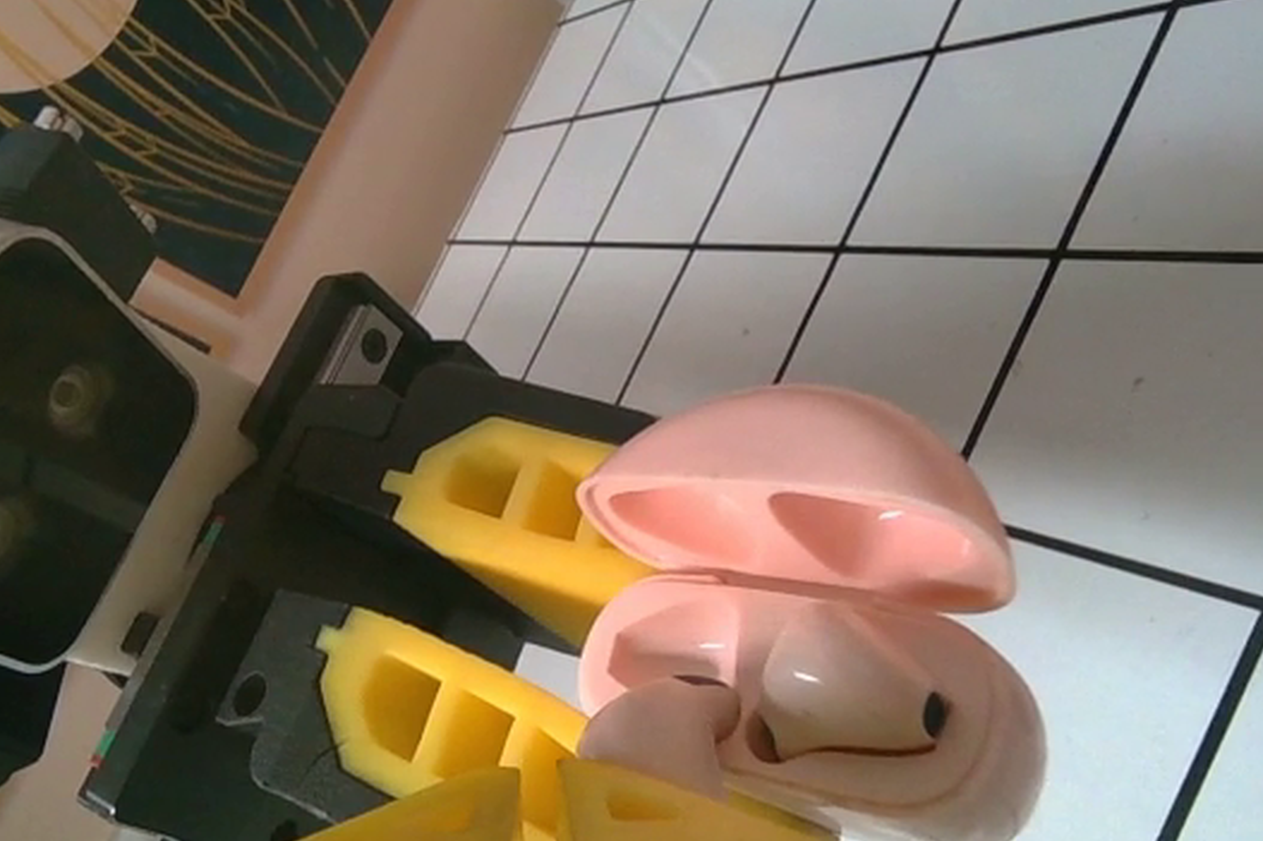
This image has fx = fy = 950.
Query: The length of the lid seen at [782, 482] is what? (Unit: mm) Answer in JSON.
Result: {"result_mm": 38}
